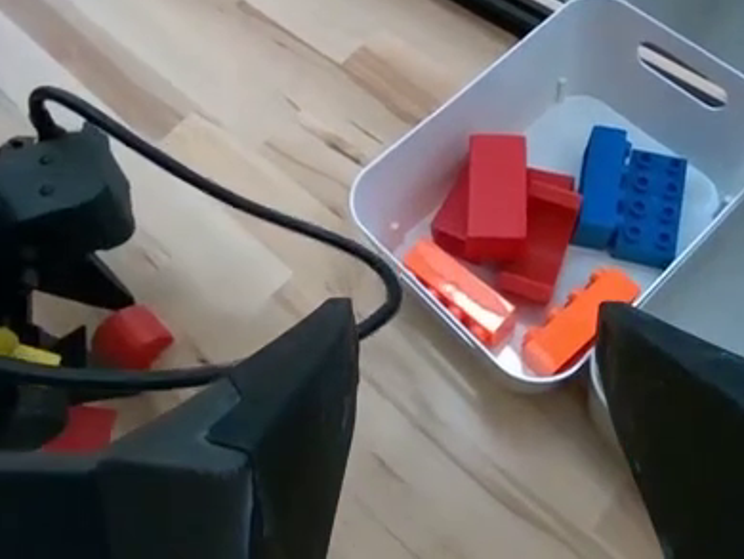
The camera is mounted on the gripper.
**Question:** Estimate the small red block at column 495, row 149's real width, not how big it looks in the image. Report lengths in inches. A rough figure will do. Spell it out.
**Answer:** one inch

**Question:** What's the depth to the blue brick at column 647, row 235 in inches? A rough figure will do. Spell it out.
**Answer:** thirteen inches

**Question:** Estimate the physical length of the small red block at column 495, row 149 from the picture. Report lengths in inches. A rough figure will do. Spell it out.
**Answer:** three inches

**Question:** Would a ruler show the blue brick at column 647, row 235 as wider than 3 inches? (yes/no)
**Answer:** no

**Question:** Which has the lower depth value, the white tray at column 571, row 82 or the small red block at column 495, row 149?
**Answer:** the small red block

